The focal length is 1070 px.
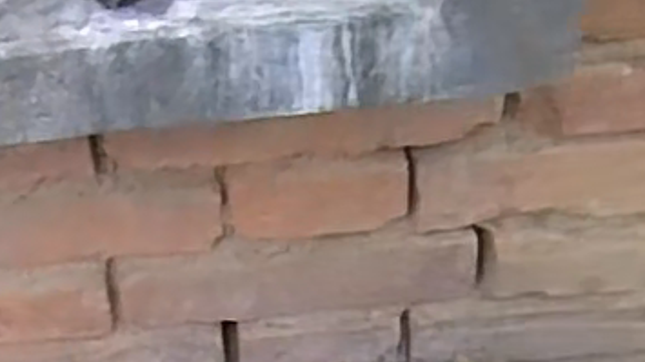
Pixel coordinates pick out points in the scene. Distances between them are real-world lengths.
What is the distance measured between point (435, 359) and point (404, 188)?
15.4 centimetres

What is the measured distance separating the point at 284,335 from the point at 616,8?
0.30m

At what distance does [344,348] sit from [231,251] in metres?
0.12

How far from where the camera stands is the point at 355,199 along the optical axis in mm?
685

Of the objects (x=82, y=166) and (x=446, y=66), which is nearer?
(x=446, y=66)

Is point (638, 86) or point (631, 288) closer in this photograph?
point (638, 86)

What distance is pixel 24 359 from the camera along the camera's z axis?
734 millimetres

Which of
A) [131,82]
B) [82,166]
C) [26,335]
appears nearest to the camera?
[131,82]

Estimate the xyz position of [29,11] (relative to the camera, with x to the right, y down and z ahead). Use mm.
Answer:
(-134, -77, 474)

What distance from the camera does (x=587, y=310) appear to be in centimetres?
77.3

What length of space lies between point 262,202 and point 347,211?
55 millimetres

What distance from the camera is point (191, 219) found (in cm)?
68.2

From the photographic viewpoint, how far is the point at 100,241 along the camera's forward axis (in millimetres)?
684

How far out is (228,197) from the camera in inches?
26.64

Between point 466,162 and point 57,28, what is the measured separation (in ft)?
1.01

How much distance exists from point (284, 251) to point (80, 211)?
5.34 inches

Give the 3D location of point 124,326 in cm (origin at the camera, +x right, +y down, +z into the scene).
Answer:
(-13.7, 10.1, 73.0)

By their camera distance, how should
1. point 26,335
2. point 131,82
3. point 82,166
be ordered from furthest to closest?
1. point 26,335
2. point 82,166
3. point 131,82

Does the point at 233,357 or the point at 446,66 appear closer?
the point at 446,66

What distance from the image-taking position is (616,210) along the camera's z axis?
72.3cm

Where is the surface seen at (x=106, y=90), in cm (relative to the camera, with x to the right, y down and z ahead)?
(-9.6, -4.0, 46.6)

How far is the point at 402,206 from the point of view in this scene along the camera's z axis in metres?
0.69

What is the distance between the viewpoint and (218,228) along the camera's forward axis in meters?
0.69
